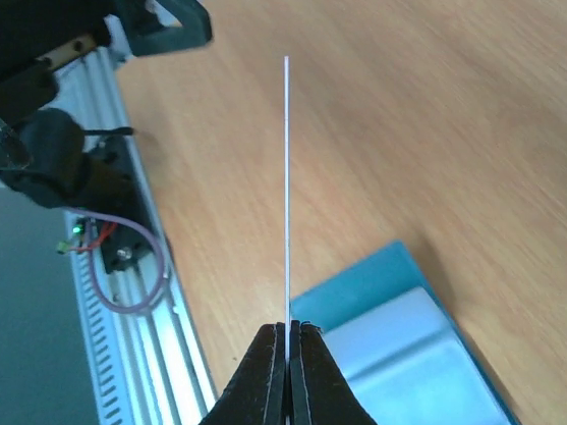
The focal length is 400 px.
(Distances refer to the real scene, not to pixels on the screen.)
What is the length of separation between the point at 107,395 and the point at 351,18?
1.561 ft

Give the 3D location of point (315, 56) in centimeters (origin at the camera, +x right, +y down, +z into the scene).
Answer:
(3.6, -17.5, 44.5)

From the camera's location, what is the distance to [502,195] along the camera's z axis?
311 millimetres

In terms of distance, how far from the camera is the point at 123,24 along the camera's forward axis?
0.207 meters

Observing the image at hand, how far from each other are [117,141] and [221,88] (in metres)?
0.159

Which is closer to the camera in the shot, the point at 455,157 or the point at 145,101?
the point at 455,157

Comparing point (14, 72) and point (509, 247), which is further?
point (509, 247)

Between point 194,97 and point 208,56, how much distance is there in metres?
0.064

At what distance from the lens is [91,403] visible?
411 mm

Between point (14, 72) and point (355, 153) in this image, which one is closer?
point (14, 72)

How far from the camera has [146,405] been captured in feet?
1.260

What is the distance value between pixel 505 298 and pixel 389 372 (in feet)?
0.326

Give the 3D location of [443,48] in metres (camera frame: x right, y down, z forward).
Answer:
(0.154, -0.158, 0.378)

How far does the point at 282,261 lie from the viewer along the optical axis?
37.5cm

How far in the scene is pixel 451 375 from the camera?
27.1 cm

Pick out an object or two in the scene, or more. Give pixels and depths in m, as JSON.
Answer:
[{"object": "aluminium rail", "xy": [135, 318], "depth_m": 0.426}]

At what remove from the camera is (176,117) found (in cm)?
51.1

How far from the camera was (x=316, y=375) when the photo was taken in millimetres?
68
